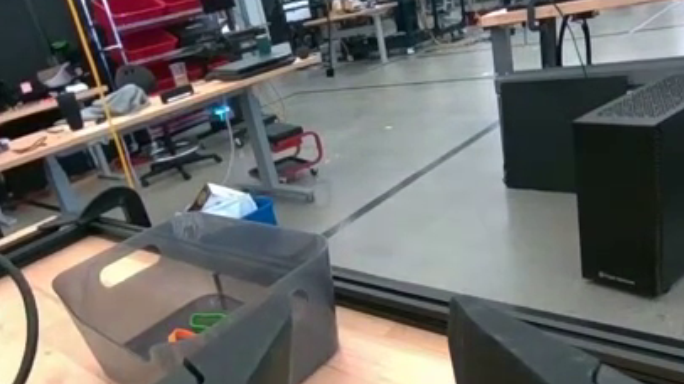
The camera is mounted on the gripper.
Would the gripper fingertips overshoot the bin at x=214, y=265 given a forward move of 20 centimeters? True or false?
False.

Which way — left or right — should the gripper slide to line up with the bin at x=214, y=265?
Left.

